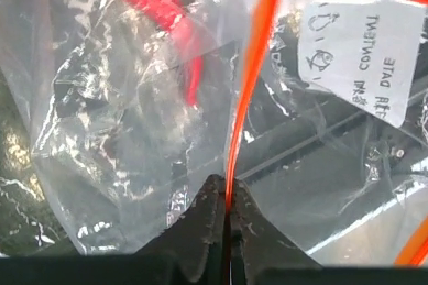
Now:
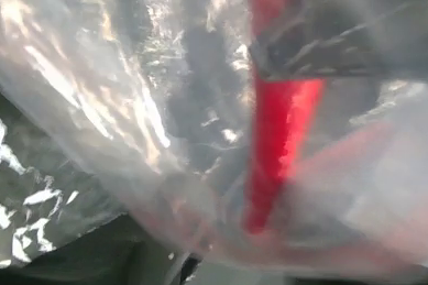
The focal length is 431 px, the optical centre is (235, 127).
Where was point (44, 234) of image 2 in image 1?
[104, 145]
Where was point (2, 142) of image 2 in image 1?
[104, 80]
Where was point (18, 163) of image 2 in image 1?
[107, 95]
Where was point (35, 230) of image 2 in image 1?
[100, 139]
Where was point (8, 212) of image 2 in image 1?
[90, 122]
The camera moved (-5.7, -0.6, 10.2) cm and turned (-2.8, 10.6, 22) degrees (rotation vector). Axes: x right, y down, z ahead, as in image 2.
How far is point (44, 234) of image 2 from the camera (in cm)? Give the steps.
In image 1: (104, 145)
Lens distortion: small
Corrected for the turn = (104, 145) rotated by (2.8, -10.6, -22) degrees = (27, 192)
Shift in y = 192 - 234 = -42 px
Pixels from centre = 192 - 127 = 65 px
Depth = (focal length · move down - pixels from centre · move ahead) / shift = (431 · (-0.6) - 65 · 10.2) / (-42) = (-258.6 - 663) / (-42) = -921.6 / (-42) = 21.9 cm
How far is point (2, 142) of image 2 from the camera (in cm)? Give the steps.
In image 1: (104, 80)
Lens distortion: small
Corrected for the turn = (104, 80) rotated by (2.8, -10.6, -22) degrees = (-1, 128)
Shift in y = 128 - 142 = -14 px
Pixels from centre = 128 - 127 = 1 px
Depth = (focal length · move down - pixels from centre · move ahead) / shift = (431 · (-0.6) - 1 · 10.2) / (-14) = (-258.6 - 10.2) / (-14) = -268.8 / (-14) = 19.2 cm
